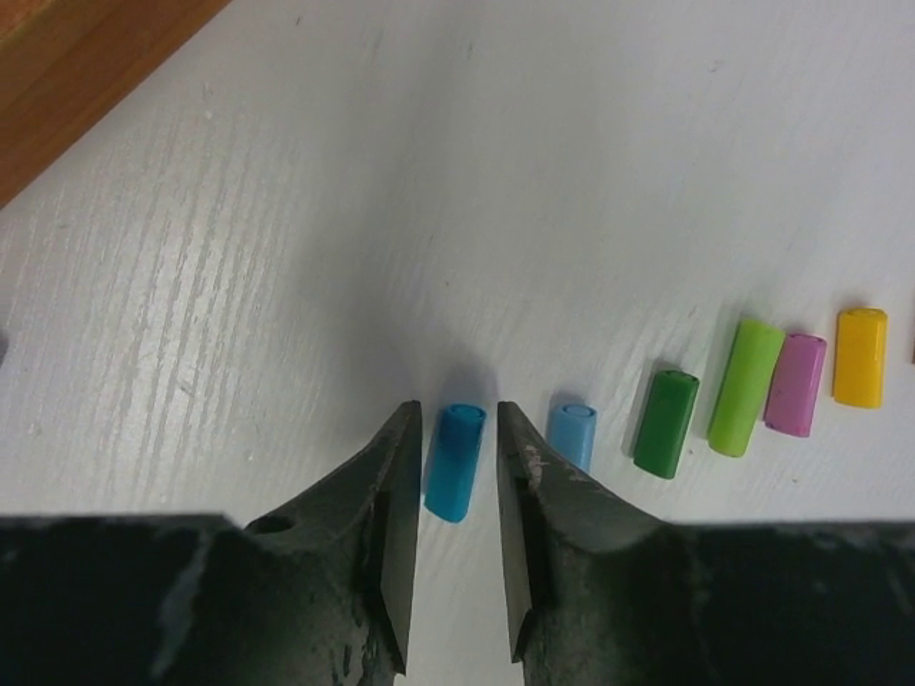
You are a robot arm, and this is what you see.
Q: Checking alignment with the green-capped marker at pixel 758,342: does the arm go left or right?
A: Right
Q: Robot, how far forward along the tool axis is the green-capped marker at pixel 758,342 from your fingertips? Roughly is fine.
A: Roughly 2 centimetres
